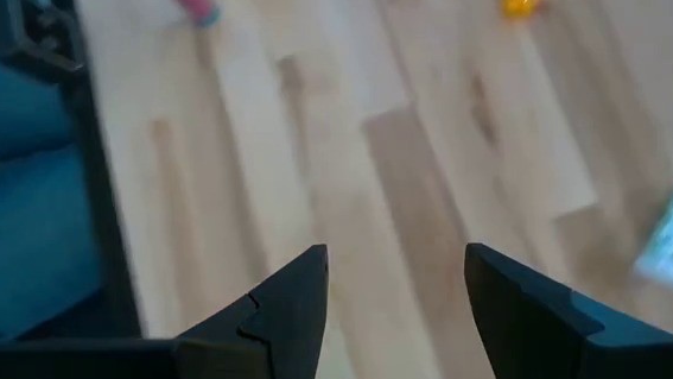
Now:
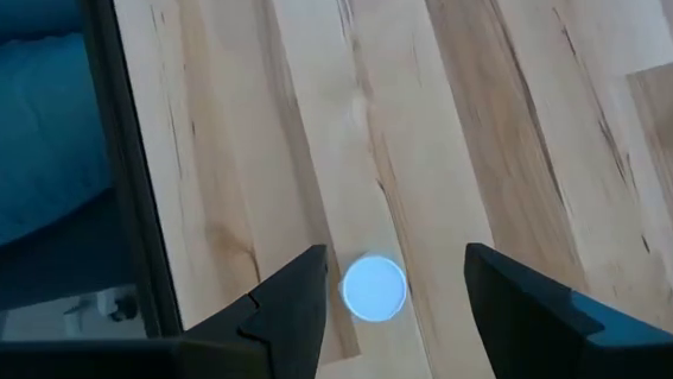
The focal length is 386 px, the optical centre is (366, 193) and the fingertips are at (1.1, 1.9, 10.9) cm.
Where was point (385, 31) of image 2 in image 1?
[337, 187]
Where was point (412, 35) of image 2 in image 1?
[360, 190]
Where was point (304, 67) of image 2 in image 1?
[269, 221]
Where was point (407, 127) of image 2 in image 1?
[358, 270]
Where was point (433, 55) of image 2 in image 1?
[380, 206]
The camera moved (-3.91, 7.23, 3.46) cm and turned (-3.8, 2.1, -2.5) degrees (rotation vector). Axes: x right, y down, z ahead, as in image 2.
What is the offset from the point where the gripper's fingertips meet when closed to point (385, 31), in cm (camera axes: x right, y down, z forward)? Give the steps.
Same point in image 1: (337, 187)
Lens distortion: small
With the camera's turn undone = (337, 187) rotated by (3.8, -2.1, 2.5) degrees = (323, 160)
Parallax in y = 160 - 31 = 129 px
Pixels from centre = 160 - 193 = -33 px
Depth = (focal length * move down - pixels from centre * move ahead) / parallax = (386 * 7.23 - (-33) * 3.46) / 129 = (2790.78 - (-114.18)) / 129 = 2904.96 / 129 = 22.5 cm
Right of the camera = (x - centre x) * depth / focal length = (385 - 366) * 22.5 / 386 = 1.1 cm
Down from the camera = (y - centre y) * depth / focal length = (31 - 193) * 22.5 / 386 = -9.4 cm
From the fingertips = (right, down, depth) - fingertips = (1.1, -9.4, 22.5) - (1.1, 1.9, 10.9) = (0.0, -11.3, 11.6) cm
If I closed now, would that point be between the fingertips? no
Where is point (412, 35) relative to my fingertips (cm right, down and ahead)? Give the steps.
Same point in image 1: (360, 190)
Lens distortion: small
With the camera's turn undone = (360, 190) rotated by (3.8, -2.1, 2.5) degrees = (346, 164)
Parallax in y = 164 - 35 = 129 px
Pixels from centre = 164 - 193 = -29 px
Depth = (focal length * move down - pixels from centre * move ahead) / parallax = (386 * 7.23 - (-29) * 3.46) / 129 = (2790.78 - (-100.34)) / 129 = 2891.12 / 129 = 22.4 cm
Right of the camera = (x - centre x) * depth / focal length = (412 - 366) * 22.4 / 386 = 2.7 cm
Down from the camera = (y - centre y) * depth / focal length = (35 - 193) * 22.4 / 386 = -9.2 cm
From the fingertips = (right, down, depth) - fingertips = (2.7, -9.2, 22.4) - (1.1, 1.9, 10.9) = (1.6, -11.1, 11.5) cm
If I closed now, would that point be between the fingertips? no
